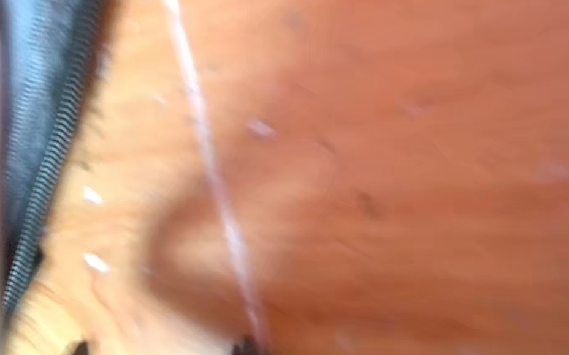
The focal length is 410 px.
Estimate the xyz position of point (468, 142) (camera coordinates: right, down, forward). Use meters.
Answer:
(0.031, -0.006, 0.085)

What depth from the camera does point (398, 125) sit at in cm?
8.8

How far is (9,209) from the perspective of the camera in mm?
101

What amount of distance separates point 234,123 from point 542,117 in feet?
0.18

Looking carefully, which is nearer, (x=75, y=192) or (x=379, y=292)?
(x=379, y=292)

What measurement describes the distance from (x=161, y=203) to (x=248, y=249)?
25 mm

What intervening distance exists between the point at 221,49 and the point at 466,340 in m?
0.07

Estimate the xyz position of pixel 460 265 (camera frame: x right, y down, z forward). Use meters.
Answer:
(0.030, 0.014, 0.088)

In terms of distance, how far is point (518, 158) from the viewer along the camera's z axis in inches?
3.28

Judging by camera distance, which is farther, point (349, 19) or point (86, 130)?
point (86, 130)

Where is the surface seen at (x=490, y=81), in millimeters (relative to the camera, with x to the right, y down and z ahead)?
(34, -16, 83)

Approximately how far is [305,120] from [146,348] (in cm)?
7.3

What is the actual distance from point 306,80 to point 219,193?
0.03m

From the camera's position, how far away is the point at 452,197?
0.09 m

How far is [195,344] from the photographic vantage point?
10.7cm

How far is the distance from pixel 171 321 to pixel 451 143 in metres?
0.08

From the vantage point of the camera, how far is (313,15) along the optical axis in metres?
0.09

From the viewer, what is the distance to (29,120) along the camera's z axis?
98 mm

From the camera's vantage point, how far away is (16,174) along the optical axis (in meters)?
0.10

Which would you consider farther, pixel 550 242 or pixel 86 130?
pixel 86 130

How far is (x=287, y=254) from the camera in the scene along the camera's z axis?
97mm
